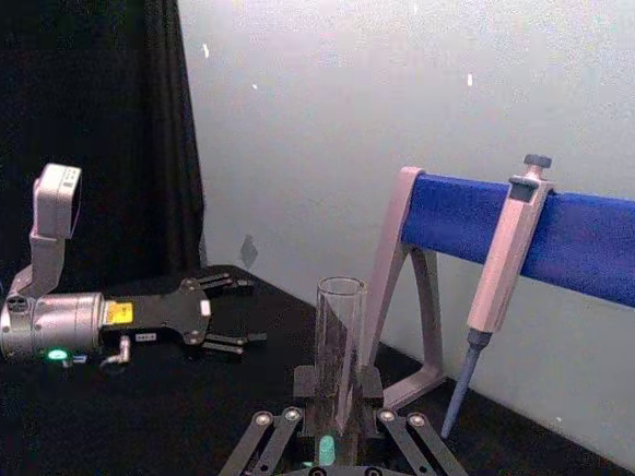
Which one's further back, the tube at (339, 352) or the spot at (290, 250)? the spot at (290, 250)
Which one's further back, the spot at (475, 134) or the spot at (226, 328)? the spot at (226, 328)
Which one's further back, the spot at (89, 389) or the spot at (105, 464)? the spot at (89, 389)
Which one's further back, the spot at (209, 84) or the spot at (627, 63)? the spot at (209, 84)
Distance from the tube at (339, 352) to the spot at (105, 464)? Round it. 37 centimeters
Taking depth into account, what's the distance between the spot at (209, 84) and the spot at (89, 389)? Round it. 65 centimeters
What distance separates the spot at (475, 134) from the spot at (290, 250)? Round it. 41 centimeters
